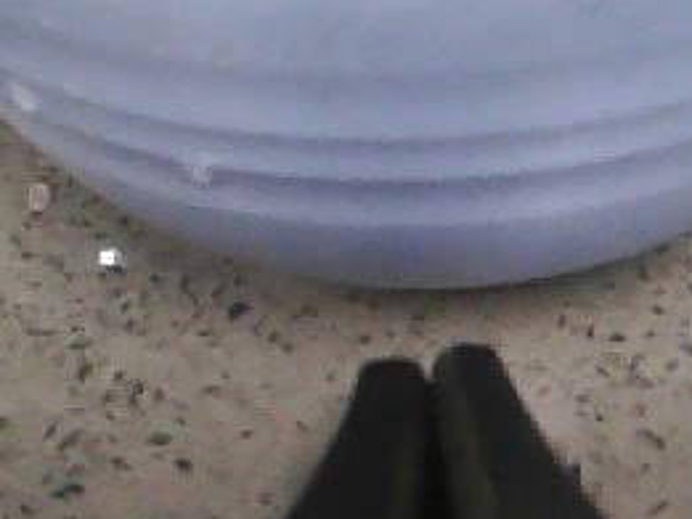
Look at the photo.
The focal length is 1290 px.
1. Depth estimate for the surface at (x=560, y=239), please. Reply in plain English.
It's roughly 13.4 cm from the lens.
2. If you stretched a string from the surface at (x=356, y=83) straight to the surface at (x=133, y=22), how long would it be? Reply in plain English.
It comes to 2.0 cm.
3. distance camera the surface at (x=581, y=186)
Reply in plain English.
Depth: 12.4 cm.
